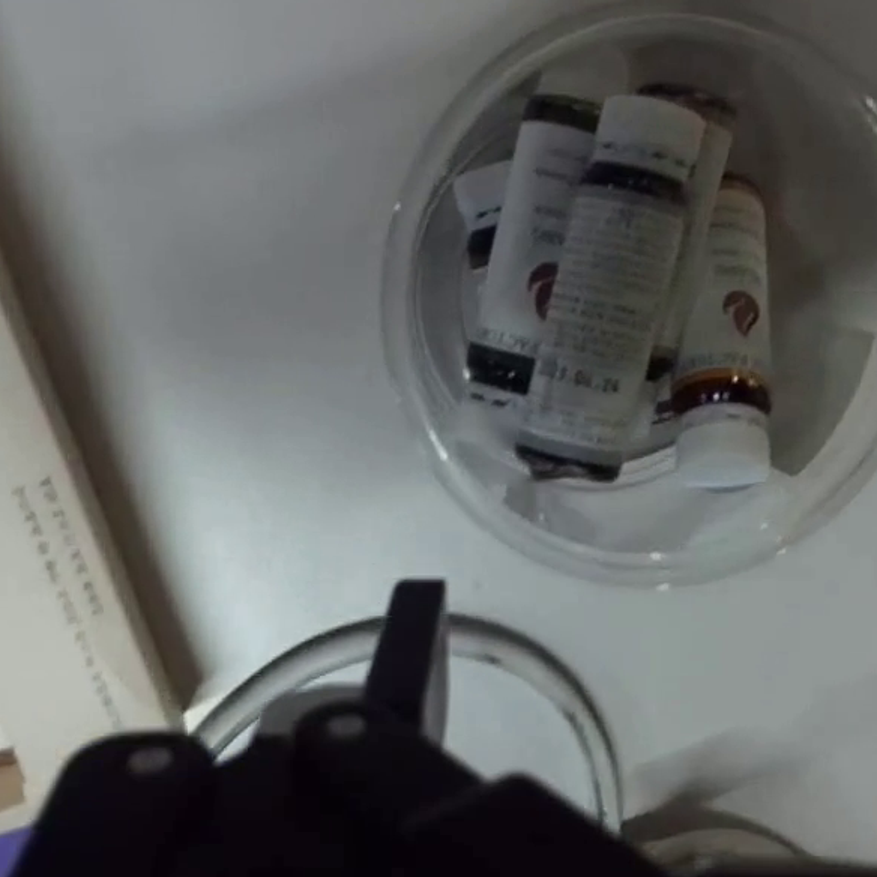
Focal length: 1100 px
object width the small bottle located at <626, 212>: 0.023 m.
the bowl located at <646, 530> depth (from camera): 0.272 m.
the small bottle located at <626, 212> overall length: 0.079 m.
the small bottle located at <626, 212> camera depth: 0.228 m.
the bowl located at <646, 530>–the small bottle located at <626, 212> distance: 0.081 m.
